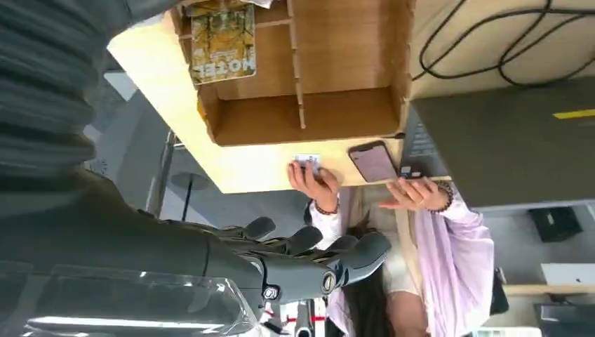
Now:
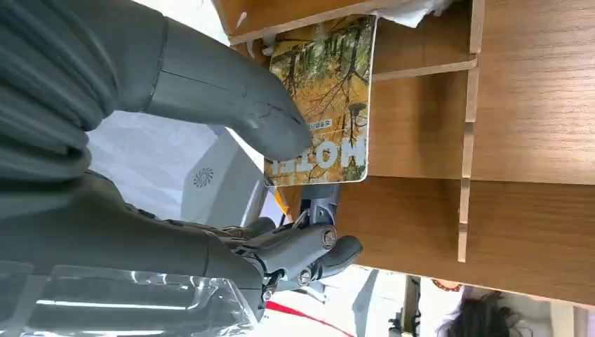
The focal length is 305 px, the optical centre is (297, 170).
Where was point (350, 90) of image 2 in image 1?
[244, 38]
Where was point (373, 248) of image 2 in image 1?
[265, 135]
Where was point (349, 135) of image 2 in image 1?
[246, 57]
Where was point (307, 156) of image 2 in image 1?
[223, 66]
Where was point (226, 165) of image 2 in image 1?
[120, 154]
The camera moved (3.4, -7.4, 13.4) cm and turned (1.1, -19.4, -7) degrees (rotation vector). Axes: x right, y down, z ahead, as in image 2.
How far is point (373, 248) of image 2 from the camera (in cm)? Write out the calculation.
In image 1: (265, 135)
Lens distortion: small
Without the rotation = (265, 135) rotated by (-1.1, 19.4, 7) degrees = (374, 143)
Disparity in y = 143 - 248 = -105 px
Pixels from centre = 143 - 170 = -27 px
Depth = (focal length × move down - pixels from centre × move ahead) / disparity = (305 × (-7.4) - (-27) × 13.4) / (-105) = (-2257 - (-361.8)) / (-105) = -1895.2 / (-105) = 18.0 cm
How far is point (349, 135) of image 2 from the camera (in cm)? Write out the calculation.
In image 1: (246, 57)
Lens distortion: small
Without the rotation = (246, 57) rotated by (-1.1, 19.4, 7) degrees = (364, 64)
Disparity in y = 64 - 135 = -71 px
Pixels from centre = 64 - 170 = -106 px
Depth = (focal length × move down - pixels from centre × move ahead) / disparity = (305 × (-7.4) - (-106) × 13.4) / (-71) = (-2257 - (-1420.4)) / (-71) = -836.6 / (-71) = 11.8 cm
